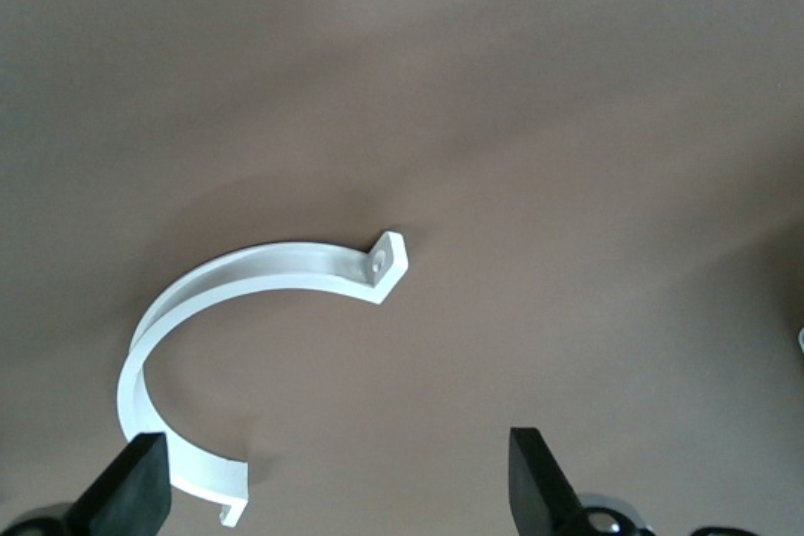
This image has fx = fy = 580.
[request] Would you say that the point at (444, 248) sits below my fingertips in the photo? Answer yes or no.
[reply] no
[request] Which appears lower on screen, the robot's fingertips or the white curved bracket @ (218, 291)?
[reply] the robot's fingertips
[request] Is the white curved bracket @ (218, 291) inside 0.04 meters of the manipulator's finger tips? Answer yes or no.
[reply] no
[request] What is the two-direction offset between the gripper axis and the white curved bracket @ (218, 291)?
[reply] left: 0.057 meters; up: 0.027 meters
